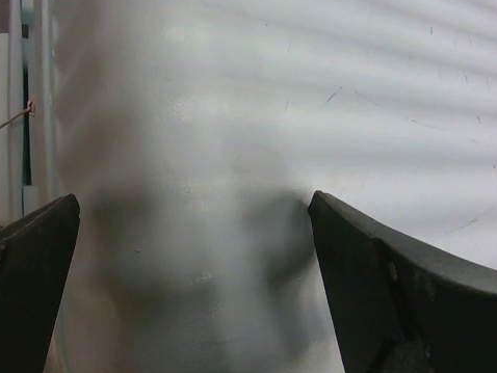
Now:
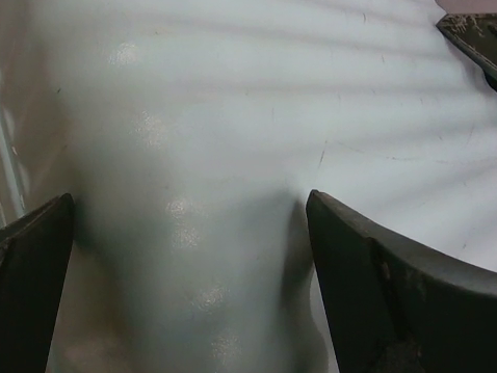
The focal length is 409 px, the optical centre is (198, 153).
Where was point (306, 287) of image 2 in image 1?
moved
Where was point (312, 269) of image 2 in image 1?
moved
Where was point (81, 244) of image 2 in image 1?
moved
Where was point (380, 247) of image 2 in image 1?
on the gripper
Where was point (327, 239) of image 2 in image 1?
on the gripper
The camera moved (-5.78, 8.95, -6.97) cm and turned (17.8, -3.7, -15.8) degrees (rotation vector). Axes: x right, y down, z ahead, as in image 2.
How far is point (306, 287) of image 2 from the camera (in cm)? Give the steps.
In image 1: it moved, so can't triangulate
Depth by eye ~ 13.8 cm
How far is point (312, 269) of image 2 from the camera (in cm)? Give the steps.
In image 1: it moved, so can't triangulate
Depth by eye ~ 14.4 cm
